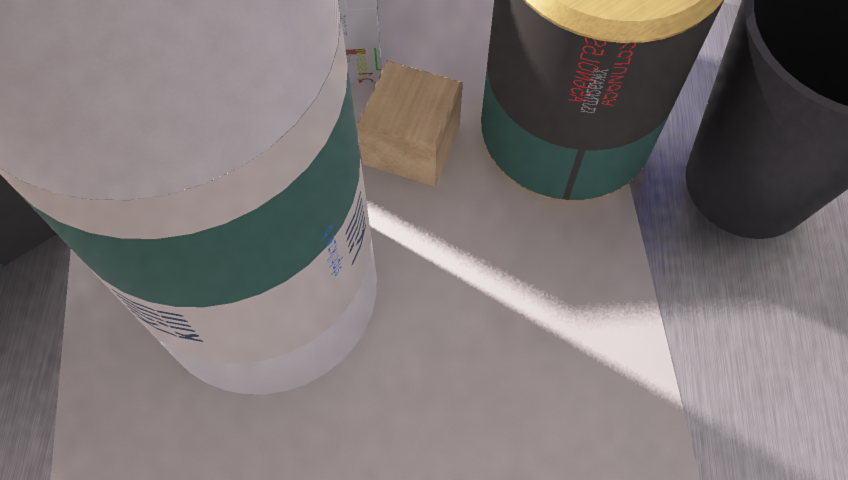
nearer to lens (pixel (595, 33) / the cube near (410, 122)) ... pixel (595, 33)
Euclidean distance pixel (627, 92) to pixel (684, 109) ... 10 centimetres
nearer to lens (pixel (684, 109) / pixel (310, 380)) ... pixel (310, 380)
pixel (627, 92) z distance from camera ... 27 centimetres
